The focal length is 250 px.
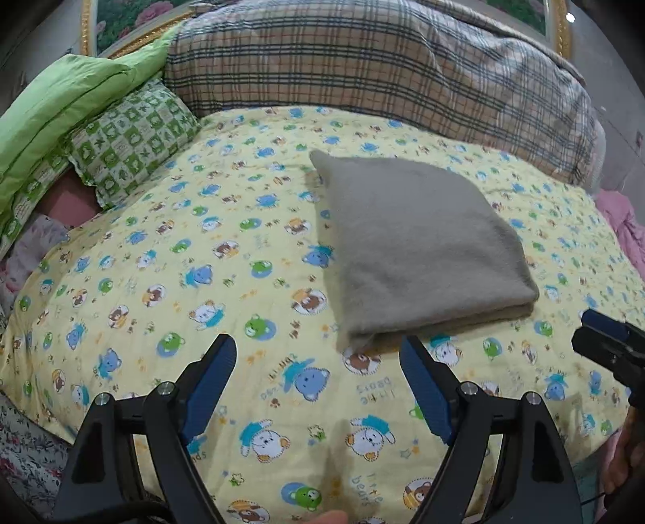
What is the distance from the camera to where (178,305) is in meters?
0.221

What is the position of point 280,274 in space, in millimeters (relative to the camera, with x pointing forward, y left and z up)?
(254, 38, -3)

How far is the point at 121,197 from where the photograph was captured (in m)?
0.376

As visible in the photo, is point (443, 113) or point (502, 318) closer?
point (502, 318)

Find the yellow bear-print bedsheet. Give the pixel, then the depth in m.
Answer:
[200, 283], 0.242 m

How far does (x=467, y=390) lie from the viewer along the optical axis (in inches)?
2.69

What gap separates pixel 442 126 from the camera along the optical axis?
0.493 meters

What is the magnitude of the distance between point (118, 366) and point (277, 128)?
0.520 metres

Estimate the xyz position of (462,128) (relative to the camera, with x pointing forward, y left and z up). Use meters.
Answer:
(0.476, -0.369, 0.365)

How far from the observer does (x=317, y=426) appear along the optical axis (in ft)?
0.508

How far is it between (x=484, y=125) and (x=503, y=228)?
44.4cm

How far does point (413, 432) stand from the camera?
0.147 meters

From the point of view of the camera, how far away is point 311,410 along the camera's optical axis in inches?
6.42

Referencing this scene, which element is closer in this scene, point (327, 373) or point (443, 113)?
point (327, 373)

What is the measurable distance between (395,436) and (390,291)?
0.379 feet

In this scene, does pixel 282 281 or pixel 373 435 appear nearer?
pixel 373 435

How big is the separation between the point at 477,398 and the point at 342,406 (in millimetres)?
121

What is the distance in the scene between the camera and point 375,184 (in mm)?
276
